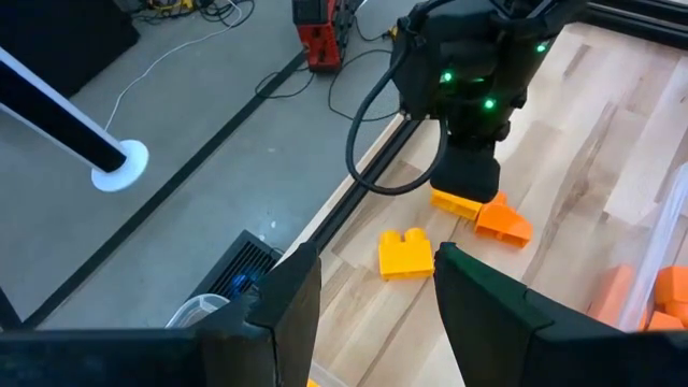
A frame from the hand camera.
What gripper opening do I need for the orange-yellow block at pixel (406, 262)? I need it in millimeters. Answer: 64mm
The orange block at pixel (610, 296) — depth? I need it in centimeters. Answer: 36.4cm
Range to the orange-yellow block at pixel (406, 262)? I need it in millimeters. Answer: 423mm
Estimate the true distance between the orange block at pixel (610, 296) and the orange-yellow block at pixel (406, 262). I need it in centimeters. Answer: 21.5cm
